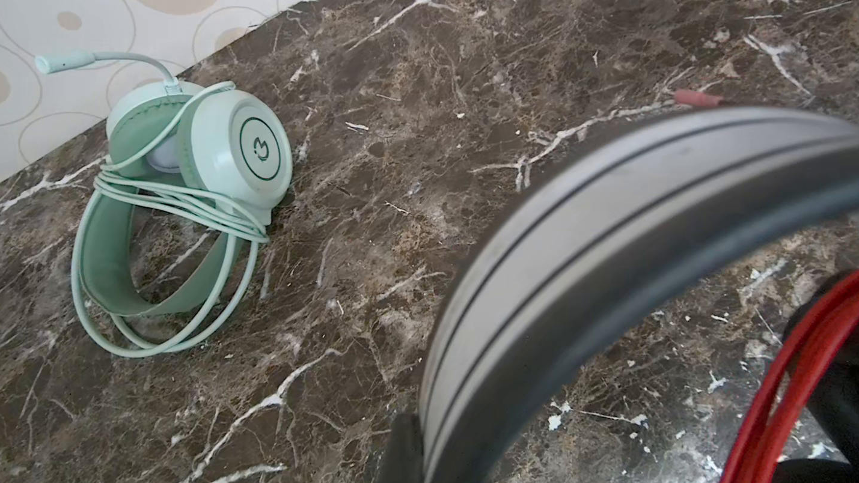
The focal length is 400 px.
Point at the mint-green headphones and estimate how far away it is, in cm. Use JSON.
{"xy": [198, 160], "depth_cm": 30.6}
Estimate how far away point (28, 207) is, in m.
0.445
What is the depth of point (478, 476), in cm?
6.1
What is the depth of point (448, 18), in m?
0.430
